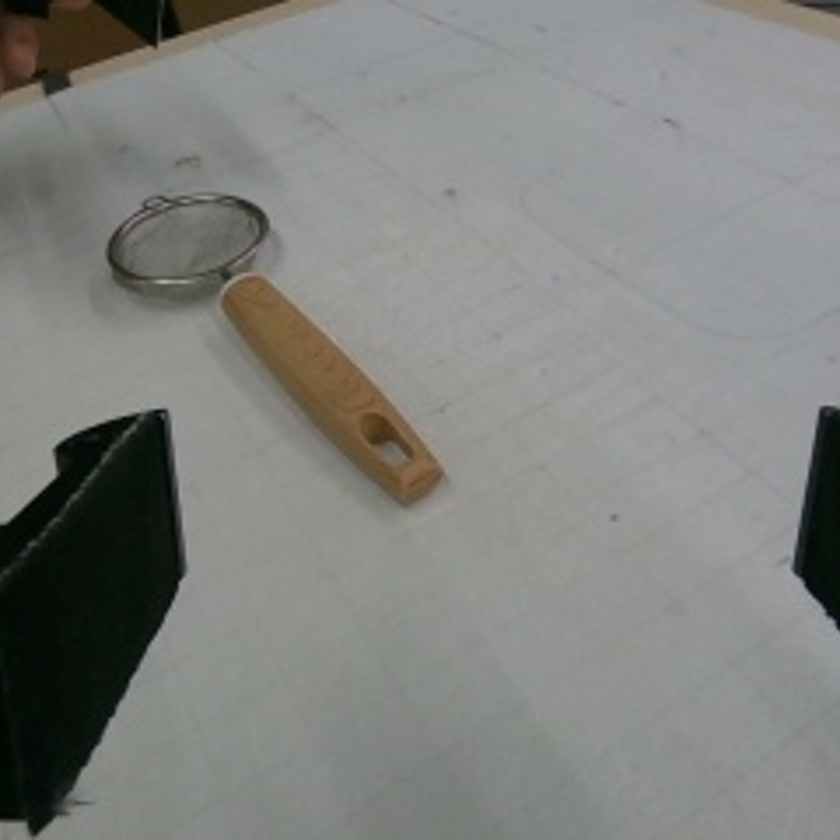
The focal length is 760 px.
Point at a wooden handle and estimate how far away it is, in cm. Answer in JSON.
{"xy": [351, 411], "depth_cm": 23.5}
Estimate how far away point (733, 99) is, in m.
0.380
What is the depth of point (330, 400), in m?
0.239
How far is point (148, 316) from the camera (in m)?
0.314
